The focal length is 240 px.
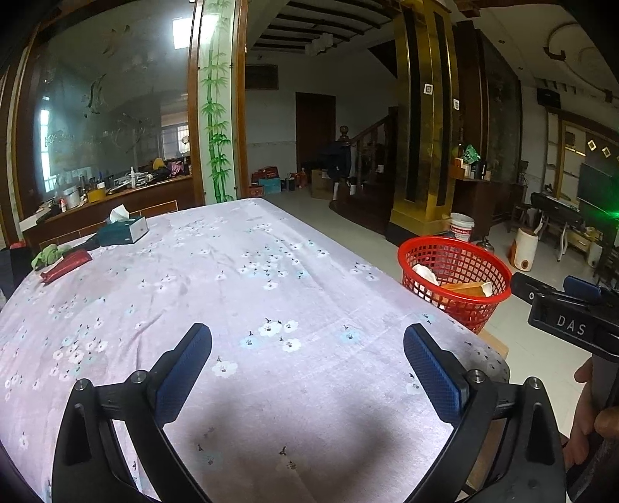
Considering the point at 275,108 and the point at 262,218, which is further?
the point at 275,108

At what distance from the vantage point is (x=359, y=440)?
0.448 ft

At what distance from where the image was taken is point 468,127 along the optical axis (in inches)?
80.34

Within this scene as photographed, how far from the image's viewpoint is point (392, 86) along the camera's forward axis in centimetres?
406.5

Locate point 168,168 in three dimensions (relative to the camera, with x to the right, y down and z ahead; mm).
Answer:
(-720, -459, 1016)

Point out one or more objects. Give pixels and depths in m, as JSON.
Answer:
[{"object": "flowered table", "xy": [232, 271], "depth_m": 0.378}, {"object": "tissue box", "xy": [124, 230], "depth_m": 0.487}]

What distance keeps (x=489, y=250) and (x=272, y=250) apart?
93.96 inches

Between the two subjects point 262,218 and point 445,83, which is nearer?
point 262,218

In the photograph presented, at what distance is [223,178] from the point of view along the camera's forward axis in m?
1.272

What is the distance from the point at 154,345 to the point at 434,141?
2.110 metres

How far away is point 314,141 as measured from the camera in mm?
4727

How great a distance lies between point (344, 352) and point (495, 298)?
0.702 ft

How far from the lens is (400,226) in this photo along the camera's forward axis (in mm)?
2156

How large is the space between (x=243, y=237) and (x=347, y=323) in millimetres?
332

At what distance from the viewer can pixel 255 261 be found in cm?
40.7

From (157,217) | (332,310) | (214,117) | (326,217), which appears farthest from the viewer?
(326,217)

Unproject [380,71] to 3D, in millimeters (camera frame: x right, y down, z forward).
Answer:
(1655, -4245, 4019)

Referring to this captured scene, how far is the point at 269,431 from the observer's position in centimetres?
14.7
